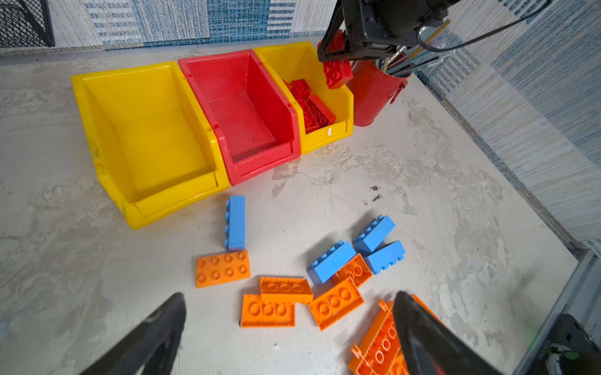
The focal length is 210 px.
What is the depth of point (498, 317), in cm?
33.5
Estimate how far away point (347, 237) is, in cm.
33.2
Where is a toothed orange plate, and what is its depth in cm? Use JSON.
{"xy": [377, 340], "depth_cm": 26.3}
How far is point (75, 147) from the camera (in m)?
0.291
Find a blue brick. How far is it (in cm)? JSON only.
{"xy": [236, 222], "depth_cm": 26.8}
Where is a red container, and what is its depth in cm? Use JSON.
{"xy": [260, 168], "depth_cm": 30.8}
